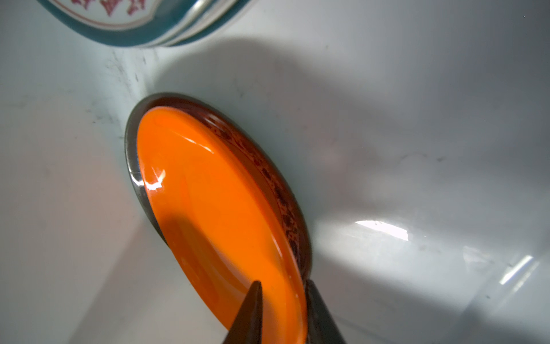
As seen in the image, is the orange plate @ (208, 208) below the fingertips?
no
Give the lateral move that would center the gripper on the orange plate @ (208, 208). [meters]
left 0.047
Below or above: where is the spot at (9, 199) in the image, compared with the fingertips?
above
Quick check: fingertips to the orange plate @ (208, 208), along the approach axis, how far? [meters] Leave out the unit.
0.050
